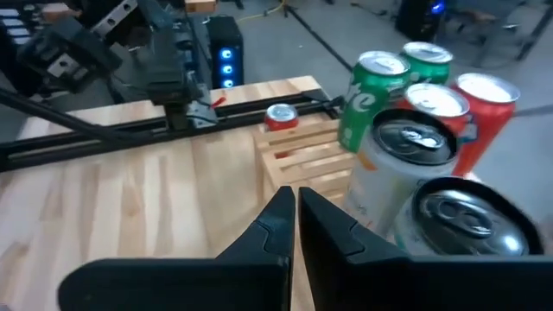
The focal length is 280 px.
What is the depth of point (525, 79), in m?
2.611
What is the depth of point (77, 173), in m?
0.566
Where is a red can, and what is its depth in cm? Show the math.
Pixel: (433, 98)
Edges: (407, 89), (465, 118)
Span in the image = √((465 - 407)² + (118 - 89)²) = 65 px
Real span ≈ 5.7 cm
Distance = focal length × real span / span in the image = 280 × 5.7 / 65 = 24.6 cm
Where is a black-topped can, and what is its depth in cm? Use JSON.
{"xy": [458, 219], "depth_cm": 12.6}
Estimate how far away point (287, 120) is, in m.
0.512
